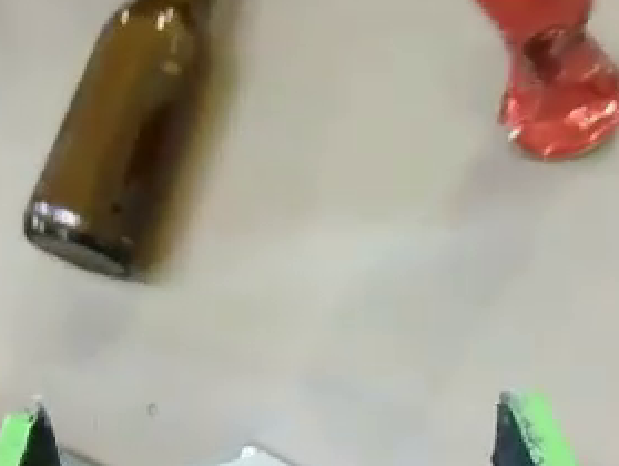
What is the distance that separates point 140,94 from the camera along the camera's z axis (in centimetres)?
33.0

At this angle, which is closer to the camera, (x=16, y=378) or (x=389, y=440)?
(x=389, y=440)

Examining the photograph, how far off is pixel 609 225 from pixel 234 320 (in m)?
0.156

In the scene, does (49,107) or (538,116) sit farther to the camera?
(49,107)

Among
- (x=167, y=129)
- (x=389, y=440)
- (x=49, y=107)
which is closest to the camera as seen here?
(x=389, y=440)

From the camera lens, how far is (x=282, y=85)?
1.200 ft

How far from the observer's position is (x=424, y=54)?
0.353 metres

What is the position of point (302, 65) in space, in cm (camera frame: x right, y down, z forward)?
(-0.3, -7.7, 36.7)

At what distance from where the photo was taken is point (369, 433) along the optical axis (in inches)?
11.74

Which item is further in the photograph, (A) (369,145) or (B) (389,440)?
(A) (369,145)

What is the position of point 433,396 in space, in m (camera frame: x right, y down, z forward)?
(0.047, 0.061, 0.298)

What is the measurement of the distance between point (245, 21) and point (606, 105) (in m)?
0.181

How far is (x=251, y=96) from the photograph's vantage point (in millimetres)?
368

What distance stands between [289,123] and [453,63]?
78 millimetres

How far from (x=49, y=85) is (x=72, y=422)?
0.179 metres

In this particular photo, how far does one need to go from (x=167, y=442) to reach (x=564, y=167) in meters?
0.196

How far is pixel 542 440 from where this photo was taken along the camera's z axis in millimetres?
134

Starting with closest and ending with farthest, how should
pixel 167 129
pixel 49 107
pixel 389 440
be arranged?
pixel 389 440, pixel 167 129, pixel 49 107

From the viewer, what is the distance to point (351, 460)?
0.296 meters

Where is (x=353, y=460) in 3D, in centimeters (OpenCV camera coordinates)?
(1.7, 8.6, 29.6)

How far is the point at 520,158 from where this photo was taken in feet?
1.062

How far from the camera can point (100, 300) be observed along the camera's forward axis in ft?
1.140

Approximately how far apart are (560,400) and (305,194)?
136 mm
